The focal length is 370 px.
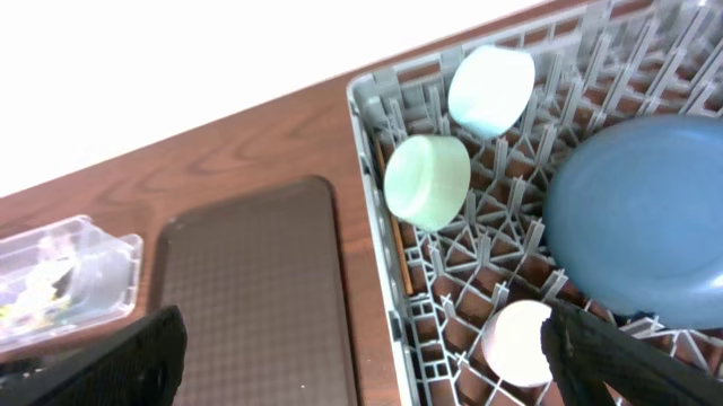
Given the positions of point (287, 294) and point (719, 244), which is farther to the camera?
point (287, 294)

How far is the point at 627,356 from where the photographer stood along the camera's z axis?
66 millimetres

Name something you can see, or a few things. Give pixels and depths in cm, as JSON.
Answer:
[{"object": "rack", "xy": [384, 241], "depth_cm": 42.0}]

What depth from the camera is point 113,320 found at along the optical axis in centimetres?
55.2

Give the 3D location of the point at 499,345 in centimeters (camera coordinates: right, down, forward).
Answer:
(12.4, 12.6, 31.8)

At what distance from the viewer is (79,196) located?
0.713 metres

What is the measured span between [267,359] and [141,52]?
49.4cm

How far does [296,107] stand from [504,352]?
0.509 metres

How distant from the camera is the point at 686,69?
1.503 feet

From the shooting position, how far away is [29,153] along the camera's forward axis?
702 millimetres

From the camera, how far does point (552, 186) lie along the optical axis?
1.240 feet

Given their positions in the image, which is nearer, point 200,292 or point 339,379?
point 339,379

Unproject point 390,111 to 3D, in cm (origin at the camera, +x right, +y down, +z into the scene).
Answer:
(4.9, -13.8, 55.9)

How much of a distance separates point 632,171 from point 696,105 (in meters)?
0.202

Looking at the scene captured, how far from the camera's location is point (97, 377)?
0.066m

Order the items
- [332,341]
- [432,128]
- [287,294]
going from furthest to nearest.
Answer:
[432,128], [287,294], [332,341]

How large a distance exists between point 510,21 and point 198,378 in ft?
2.341

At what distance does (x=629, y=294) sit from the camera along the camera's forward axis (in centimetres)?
31.3
